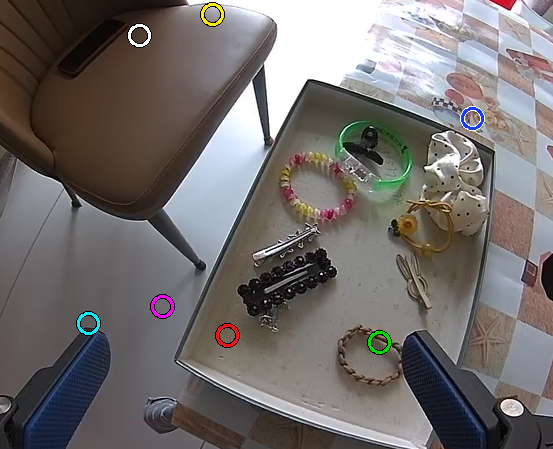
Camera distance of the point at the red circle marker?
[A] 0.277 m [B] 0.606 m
[A] 0.277 m
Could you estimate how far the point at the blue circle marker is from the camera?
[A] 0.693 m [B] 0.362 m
[B] 0.362 m
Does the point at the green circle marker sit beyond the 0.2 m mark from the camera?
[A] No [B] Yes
[B] Yes
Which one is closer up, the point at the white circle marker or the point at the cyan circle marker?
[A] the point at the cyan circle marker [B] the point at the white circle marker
[B] the point at the white circle marker
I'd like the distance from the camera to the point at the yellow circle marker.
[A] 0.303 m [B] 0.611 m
[B] 0.611 m
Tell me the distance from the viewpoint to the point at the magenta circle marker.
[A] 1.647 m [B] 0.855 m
[B] 0.855 m
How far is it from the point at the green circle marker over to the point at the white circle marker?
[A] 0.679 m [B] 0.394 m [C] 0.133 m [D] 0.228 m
[A] 0.679 m
